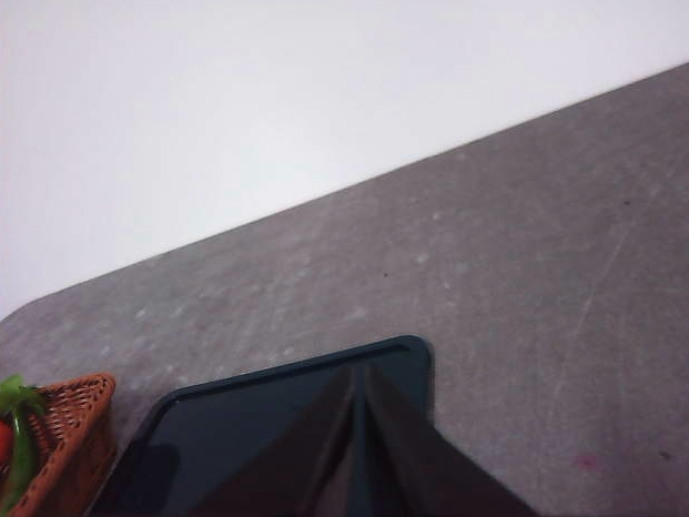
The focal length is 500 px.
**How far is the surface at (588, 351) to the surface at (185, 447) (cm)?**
roughly 31.2 centimetres

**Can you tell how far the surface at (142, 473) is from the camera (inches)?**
The surface at (142, 473) sits about 16.0 inches away.

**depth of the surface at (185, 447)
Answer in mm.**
I'd estimate 409 millimetres.

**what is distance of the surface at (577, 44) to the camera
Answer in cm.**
The surface at (577, 44) sits about 63.8 centimetres away.

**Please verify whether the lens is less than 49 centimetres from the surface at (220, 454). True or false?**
True.

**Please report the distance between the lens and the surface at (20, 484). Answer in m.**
Roughly 0.417 metres.

